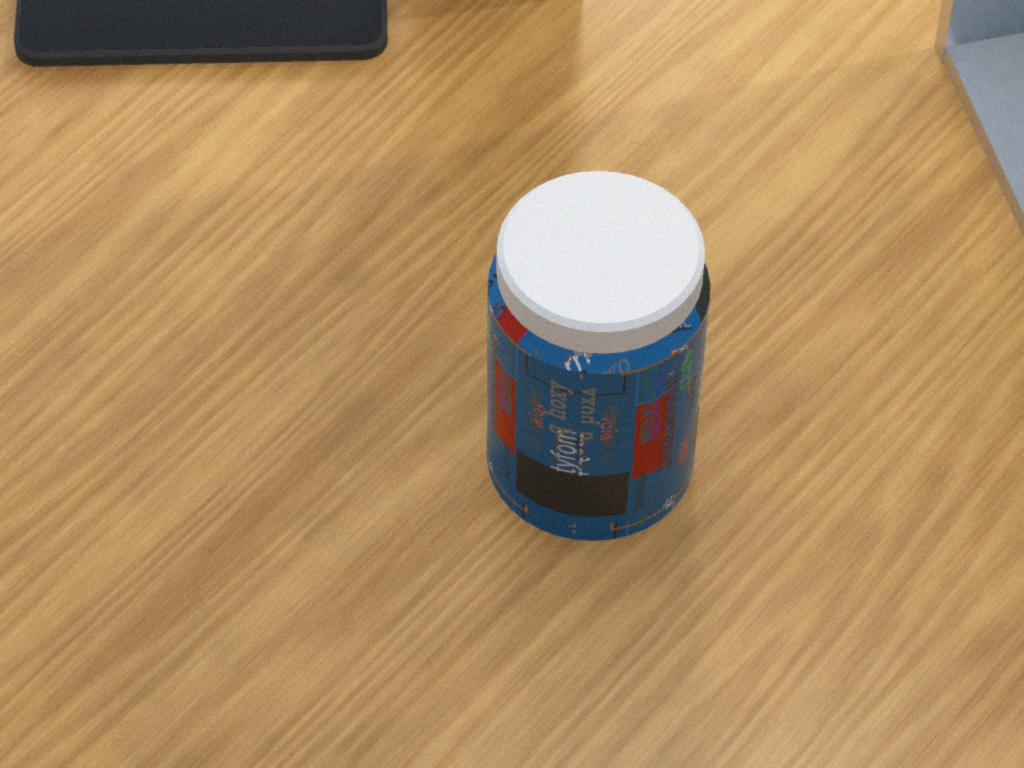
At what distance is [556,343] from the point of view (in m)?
0.986

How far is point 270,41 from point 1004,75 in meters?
0.282

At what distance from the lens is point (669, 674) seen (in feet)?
3.411

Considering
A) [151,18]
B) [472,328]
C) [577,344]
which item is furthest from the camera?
[151,18]

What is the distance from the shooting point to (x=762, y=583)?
1062mm

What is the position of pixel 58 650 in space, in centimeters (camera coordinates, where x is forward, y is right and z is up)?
(104.3, -15.2, -8.9)

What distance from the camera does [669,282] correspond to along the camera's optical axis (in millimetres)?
986

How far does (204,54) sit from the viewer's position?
3.929ft

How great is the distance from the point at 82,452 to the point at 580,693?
0.652 feet

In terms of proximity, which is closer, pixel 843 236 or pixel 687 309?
pixel 687 309

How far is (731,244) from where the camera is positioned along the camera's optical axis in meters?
1.152

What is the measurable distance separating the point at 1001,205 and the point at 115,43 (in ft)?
1.126

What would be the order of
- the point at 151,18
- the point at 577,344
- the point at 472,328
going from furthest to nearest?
the point at 151,18 → the point at 472,328 → the point at 577,344

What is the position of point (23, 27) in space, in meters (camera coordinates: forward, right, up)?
(1.203, -0.189, 0.138)

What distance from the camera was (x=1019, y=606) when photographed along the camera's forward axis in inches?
41.62

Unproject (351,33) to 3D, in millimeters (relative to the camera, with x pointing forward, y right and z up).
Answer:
(1203, -62, 135)

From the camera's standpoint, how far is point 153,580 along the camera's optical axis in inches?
41.74

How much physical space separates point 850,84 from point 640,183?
0.707 feet

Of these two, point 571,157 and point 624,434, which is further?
point 571,157

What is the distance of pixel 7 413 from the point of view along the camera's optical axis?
3.615 feet

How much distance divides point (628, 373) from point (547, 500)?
0.257 feet

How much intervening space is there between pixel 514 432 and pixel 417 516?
62 millimetres

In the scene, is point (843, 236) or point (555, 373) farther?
point (843, 236)
